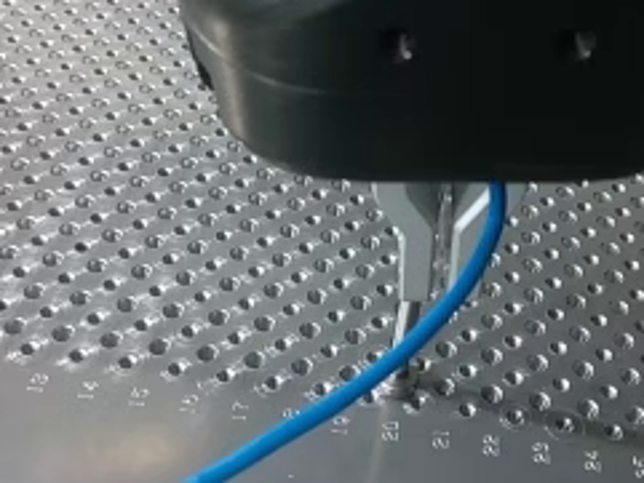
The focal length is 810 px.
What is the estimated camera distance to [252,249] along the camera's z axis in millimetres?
387

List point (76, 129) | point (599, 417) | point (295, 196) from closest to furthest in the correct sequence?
point (599, 417), point (295, 196), point (76, 129)

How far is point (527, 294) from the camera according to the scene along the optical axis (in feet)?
1.227

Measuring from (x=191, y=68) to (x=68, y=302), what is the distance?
7.51 inches

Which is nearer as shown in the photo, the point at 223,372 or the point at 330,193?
the point at 223,372

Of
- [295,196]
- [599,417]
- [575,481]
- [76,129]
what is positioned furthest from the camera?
[76,129]

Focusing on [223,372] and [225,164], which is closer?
[223,372]

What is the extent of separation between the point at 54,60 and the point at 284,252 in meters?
0.205

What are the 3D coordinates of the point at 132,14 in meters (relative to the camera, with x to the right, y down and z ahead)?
(-0.121, -0.146, 0.534)

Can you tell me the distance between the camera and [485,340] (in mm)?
354

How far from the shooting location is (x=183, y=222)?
15.65 inches

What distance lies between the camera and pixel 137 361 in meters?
0.337

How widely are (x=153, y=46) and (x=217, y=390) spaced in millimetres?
261

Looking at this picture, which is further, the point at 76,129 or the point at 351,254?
the point at 76,129

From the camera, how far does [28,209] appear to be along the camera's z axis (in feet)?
1.310

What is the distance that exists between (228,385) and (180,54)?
0.248m

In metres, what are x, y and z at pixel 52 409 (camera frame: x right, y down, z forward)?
(-0.103, 0.064, 0.320)

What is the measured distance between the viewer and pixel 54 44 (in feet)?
1.649

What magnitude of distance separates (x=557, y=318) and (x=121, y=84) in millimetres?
279

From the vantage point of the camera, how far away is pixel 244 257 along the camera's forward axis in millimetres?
383

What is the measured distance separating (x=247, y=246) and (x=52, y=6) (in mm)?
250

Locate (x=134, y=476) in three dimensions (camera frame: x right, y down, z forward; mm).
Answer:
(-68, 86, 301)

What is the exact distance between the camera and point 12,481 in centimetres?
29.8
